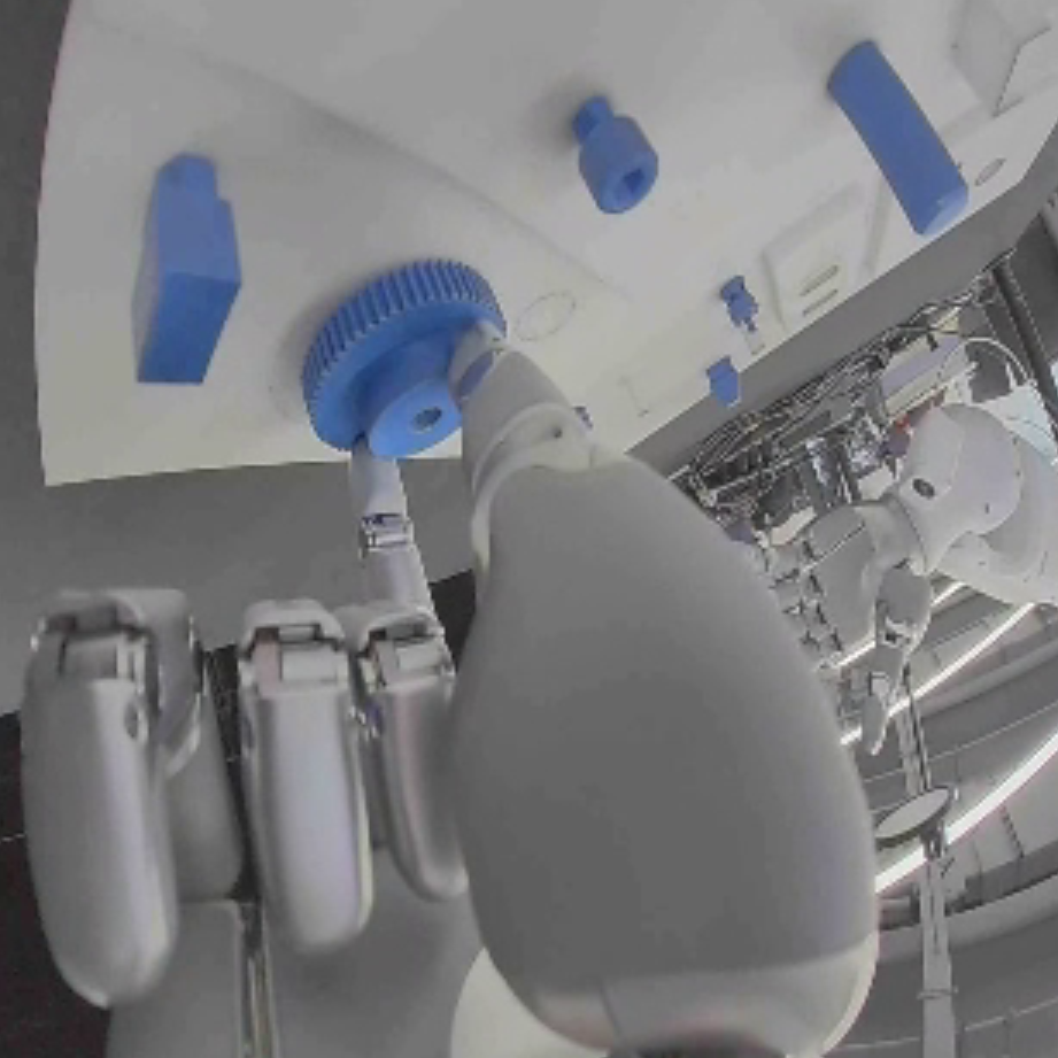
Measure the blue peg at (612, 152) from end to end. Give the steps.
Real size ≈ 1.8 cm
Endpoints: (586, 100), (637, 202)
Size in the image = √((637 - 586)² + (202 - 100)²) = 114 px
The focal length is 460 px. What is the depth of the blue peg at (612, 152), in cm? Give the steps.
Distance = focal length · real size / size in the image = 460 · 1.8 / 114 = 7.3 cm
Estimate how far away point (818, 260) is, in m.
0.175
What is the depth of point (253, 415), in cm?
12.8
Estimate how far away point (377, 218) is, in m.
0.090
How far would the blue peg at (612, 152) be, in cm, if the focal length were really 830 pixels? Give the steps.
Distance = focal length · real size / size in the image = 830 · 1.8 / 114 = 13.1 cm
